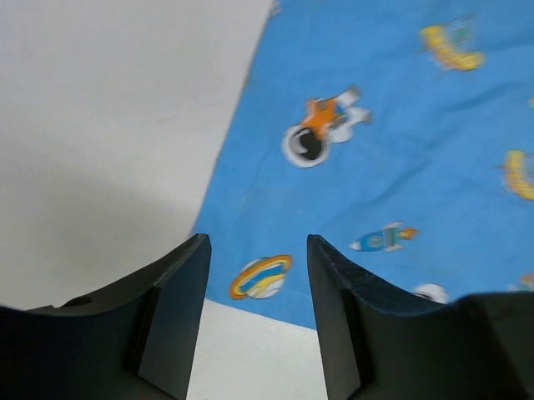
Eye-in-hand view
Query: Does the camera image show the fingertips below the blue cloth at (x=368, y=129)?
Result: Yes.
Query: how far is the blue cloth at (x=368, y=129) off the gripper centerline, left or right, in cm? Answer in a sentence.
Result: Taken left-right from the claw, the blue cloth at (x=368, y=129) is located 8.3 cm right.
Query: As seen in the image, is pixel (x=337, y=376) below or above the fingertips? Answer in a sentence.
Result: In the image, pixel (x=337, y=376) is below the fingertips.
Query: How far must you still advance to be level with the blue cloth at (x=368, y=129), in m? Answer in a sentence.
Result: Projected onto the approach axis, the distance from the fingertips to the blue cloth at (x=368, y=129) comes to 0.121 m.
